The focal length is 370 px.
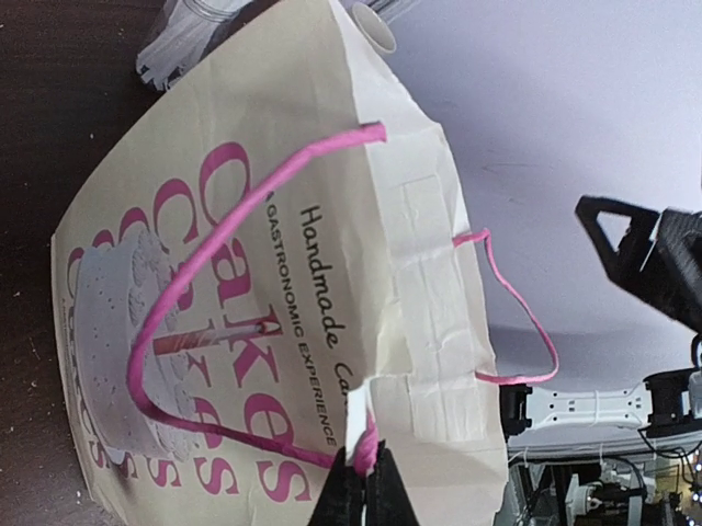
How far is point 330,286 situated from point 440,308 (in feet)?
0.372

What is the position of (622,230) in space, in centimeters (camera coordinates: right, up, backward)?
(43.8, 7.2, -51.0)

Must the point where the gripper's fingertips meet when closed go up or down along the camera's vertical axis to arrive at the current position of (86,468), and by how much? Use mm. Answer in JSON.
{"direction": "down", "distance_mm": 92}

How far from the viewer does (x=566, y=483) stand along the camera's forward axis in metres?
1.006

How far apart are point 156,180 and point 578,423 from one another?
20.92 inches

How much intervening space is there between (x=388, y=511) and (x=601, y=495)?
1390 mm

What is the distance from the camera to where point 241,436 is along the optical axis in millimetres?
118

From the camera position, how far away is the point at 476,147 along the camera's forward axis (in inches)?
24.71

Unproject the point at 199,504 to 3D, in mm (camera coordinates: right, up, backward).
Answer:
(-76, -108, -138)

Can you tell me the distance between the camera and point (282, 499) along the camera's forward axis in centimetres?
11.4

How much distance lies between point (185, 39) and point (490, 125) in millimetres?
516

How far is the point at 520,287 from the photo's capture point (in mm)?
644

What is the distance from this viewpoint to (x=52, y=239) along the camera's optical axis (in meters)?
0.215

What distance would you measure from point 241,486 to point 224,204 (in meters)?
0.107

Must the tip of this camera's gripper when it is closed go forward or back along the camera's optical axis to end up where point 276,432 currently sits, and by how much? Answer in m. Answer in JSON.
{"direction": "forward", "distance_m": 0.019}

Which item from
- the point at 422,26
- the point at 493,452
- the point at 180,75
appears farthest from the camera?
the point at 422,26

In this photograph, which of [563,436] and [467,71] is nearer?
[467,71]

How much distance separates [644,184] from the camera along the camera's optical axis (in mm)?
468

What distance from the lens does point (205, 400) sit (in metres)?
0.127

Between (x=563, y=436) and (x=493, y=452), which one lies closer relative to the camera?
(x=493, y=452)

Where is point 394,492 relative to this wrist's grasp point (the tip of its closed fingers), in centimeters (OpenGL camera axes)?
(0.6, 0.6, 2.6)

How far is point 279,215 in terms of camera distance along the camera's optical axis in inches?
4.07

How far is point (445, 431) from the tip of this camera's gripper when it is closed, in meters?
0.117

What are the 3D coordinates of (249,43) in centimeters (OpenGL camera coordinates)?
(-3.8, 7.9, -10.6)

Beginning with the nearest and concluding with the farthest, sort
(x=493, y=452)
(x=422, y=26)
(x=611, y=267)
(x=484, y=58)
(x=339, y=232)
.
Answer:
(x=339, y=232) < (x=493, y=452) < (x=611, y=267) < (x=484, y=58) < (x=422, y=26)

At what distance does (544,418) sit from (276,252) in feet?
1.537

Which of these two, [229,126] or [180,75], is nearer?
[229,126]
